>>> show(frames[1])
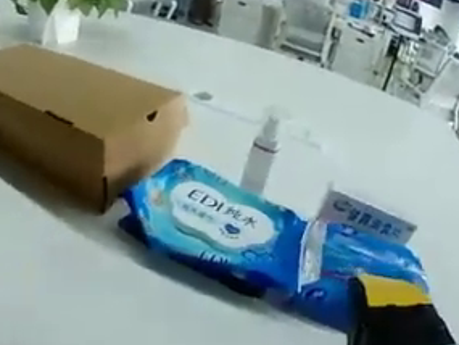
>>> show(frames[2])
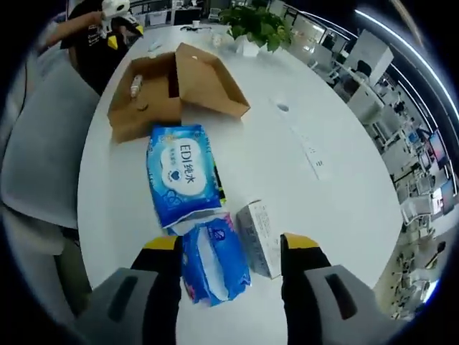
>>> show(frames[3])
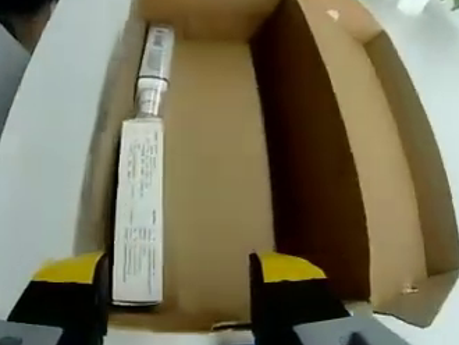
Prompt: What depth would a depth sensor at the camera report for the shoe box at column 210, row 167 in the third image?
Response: 251 mm

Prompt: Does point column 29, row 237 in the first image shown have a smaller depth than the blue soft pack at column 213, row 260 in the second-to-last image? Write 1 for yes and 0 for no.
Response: 0

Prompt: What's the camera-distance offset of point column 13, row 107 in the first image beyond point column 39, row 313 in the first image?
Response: 87 mm

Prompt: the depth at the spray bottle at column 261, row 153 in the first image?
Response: 366 mm

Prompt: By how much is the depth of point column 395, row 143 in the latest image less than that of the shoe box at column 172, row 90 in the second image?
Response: 104 mm

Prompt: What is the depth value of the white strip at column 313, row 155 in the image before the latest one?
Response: 365 mm

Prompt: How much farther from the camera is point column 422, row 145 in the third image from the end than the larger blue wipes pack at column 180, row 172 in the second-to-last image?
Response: 489 mm

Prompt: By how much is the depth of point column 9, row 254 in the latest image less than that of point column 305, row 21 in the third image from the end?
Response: 2763 mm

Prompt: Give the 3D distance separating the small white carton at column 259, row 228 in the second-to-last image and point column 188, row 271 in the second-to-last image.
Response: 113 mm

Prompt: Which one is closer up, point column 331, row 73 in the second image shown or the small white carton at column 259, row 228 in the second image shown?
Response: The small white carton at column 259, row 228 in the second image shown

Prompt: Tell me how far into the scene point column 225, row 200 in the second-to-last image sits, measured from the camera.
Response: 268 mm

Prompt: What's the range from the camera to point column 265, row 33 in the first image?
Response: 3238 mm

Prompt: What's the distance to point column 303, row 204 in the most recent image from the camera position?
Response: 228 mm

